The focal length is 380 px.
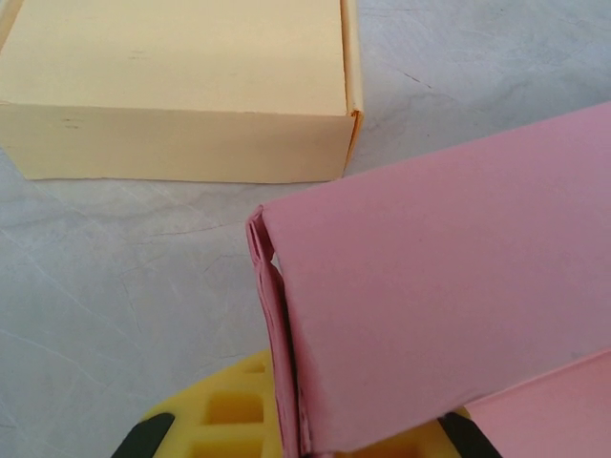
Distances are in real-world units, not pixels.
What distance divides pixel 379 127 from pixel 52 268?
16.6 cm

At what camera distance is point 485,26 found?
0.764 ft

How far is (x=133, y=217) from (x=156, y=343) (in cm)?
5.8

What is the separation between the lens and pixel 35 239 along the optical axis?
16.1 centimetres

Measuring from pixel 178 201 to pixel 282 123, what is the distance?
62 millimetres

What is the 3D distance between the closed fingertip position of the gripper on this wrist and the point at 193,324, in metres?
0.072

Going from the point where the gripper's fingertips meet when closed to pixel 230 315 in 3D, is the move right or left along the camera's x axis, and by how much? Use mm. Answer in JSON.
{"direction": "left", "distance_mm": 29}

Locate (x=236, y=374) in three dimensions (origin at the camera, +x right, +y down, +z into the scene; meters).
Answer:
(-0.013, 0.029, 0.076)

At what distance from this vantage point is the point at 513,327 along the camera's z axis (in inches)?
2.13

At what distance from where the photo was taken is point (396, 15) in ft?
0.763

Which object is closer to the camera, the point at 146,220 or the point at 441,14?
the point at 146,220

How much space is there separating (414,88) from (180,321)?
17.1 cm

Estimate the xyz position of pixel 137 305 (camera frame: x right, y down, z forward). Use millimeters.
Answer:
(-66, 31, 152)

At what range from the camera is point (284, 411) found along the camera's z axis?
6.3 cm

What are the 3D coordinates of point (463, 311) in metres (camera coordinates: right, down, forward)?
(0.024, 0.012, 0.056)

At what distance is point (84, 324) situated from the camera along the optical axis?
148 millimetres

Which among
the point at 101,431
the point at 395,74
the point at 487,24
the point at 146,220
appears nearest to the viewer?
the point at 101,431

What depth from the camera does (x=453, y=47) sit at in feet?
0.734

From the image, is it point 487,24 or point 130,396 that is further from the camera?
point 487,24

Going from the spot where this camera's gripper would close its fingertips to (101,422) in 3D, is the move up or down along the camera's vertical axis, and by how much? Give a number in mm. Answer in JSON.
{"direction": "down", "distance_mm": 34}

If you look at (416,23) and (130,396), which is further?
(416,23)

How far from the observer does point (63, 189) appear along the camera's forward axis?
6.73 inches

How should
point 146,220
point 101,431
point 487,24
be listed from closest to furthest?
point 101,431 < point 146,220 < point 487,24

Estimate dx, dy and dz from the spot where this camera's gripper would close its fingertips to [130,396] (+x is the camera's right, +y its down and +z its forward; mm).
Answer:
(-64, 27, 45)

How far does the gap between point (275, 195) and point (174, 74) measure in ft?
0.216

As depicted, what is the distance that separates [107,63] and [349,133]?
0.333ft

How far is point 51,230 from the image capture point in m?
0.163
